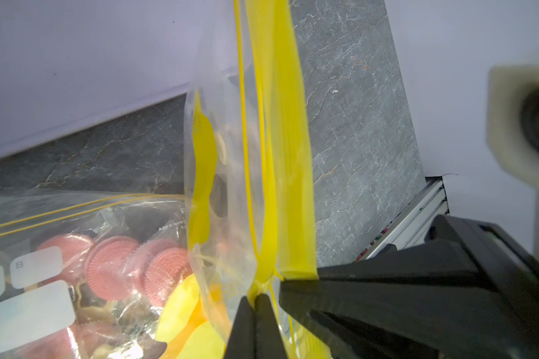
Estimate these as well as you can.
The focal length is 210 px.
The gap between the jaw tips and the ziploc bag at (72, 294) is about 0.14 meters.
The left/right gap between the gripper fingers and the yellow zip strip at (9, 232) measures 0.18 meters to the left.
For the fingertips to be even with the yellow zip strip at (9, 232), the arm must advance 0.06 meters.
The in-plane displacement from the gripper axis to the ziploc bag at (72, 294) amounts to 0.13 meters to the left and 0.04 meters down.
